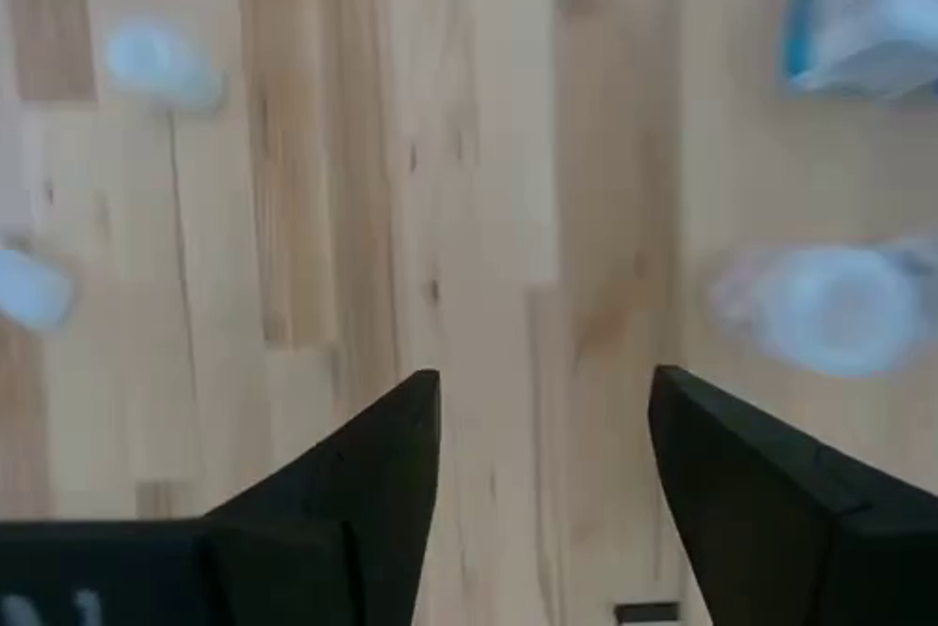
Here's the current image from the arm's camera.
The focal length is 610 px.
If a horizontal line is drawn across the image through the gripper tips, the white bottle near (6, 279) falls above it.
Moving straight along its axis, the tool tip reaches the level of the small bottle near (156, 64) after 21.4 centimeters.
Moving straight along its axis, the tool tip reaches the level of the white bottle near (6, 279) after 21.6 centimeters.
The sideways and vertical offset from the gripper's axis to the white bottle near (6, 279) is 27.5 centimeters left and 5.5 centimeters down.
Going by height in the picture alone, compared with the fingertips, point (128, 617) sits lower.
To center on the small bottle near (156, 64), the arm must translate left.
